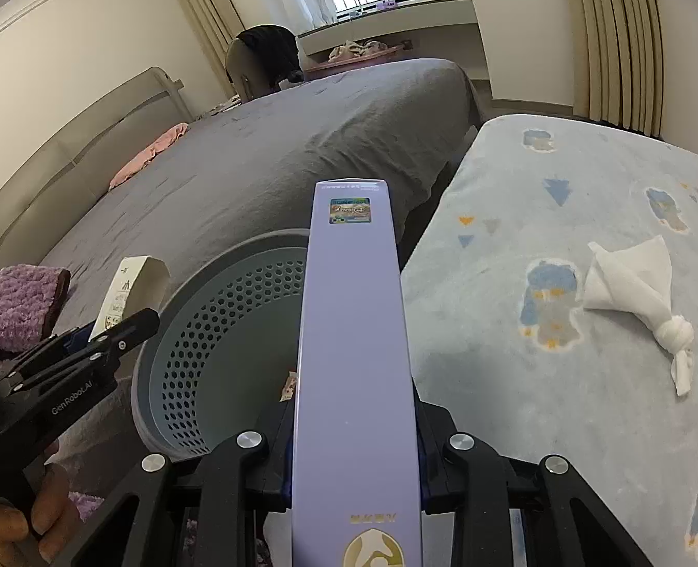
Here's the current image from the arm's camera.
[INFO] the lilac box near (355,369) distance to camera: 3.4 inches
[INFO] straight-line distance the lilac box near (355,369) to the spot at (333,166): 19.6 inches
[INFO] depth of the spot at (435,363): 8.0 inches
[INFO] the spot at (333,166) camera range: 20.8 inches
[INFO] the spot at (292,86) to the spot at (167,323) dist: 75.0 inches
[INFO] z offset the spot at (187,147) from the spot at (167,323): 32.7 inches
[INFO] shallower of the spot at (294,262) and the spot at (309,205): the spot at (294,262)
